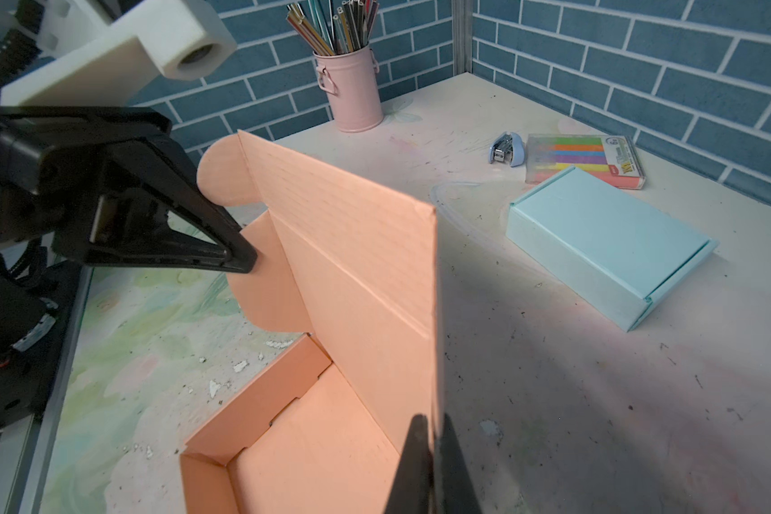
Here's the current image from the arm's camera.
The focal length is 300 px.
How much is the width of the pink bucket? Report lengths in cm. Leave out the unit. 9
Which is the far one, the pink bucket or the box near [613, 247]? pink bucket
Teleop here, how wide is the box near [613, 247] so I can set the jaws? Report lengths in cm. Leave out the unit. 15
